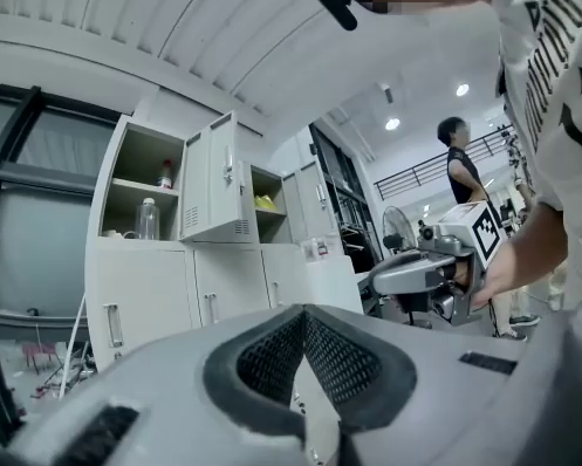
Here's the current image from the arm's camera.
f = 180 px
The camera sees the point at [314, 170] at a depth of 93.7cm.
The estimated depth of the swung-out door at [219, 184] from the camera is 50.3cm.
Measured from the camera, the point at [361, 124] is 474.2cm away.
The Euclidean distance from the point at [390, 72] to the swung-out door at [219, 184] measures 170.0cm.
Between the point at [329, 120] and the point at [390, 72], the greater distance from the camera belongs to the point at [329, 120].
